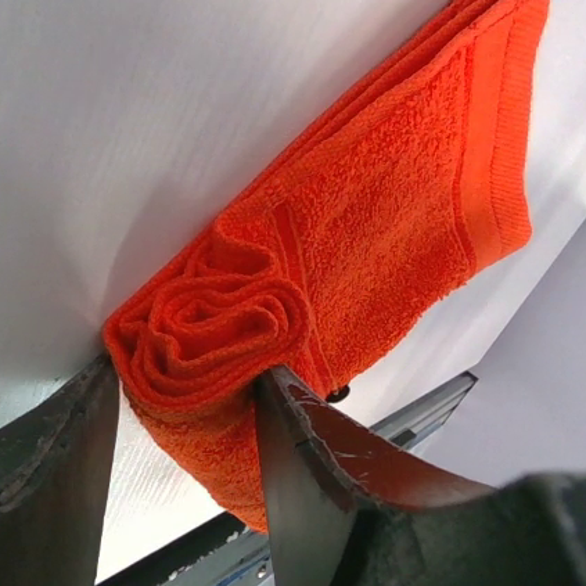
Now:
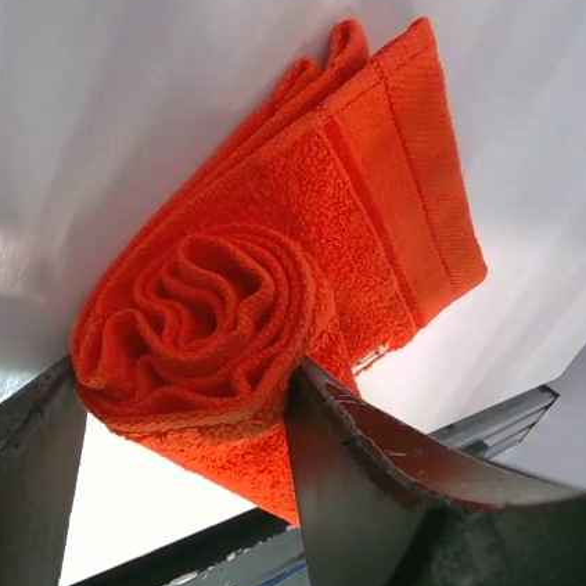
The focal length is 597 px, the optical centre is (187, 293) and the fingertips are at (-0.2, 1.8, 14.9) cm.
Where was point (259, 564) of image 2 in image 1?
[200, 577]
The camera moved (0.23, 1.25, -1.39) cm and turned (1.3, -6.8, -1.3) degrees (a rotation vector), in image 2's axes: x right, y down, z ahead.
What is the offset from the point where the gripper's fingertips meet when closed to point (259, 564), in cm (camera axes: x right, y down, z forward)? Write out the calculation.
Same point in image 1: (200, 577)
Lens distortion: small
With the camera's turn undone = (200, 577) rotated by (-1.3, 6.8, 1.3) degrees = (265, 598)
Parallax in y = 598 - 564 = 34 px
Pixels from centre = 598 - 293 = 305 px
Depth = (focal length · move down - pixels from centre · move ahead) / parallax = (597 · 1.25 - 305 · (-1.39)) / 34 = (746.25 - (-423.95)) / 34 = 1170.2 / 34 = 34.4 cm
Right of the camera = (x - centre x) · depth / focal length = (259 - 187) · 34.4 / 597 = 4.1 cm
Down from the camera = (y - centre y) · depth / focal length = (564 - 293) · 34.4 / 597 = 15.6 cm
From the fingertips = (right, down, depth) - fingertips = (4.1, 15.6, 34.4) - (-0.2, 1.8, 14.9) = (4.3, 13.8, 19.5) cm
Between the fingers? no
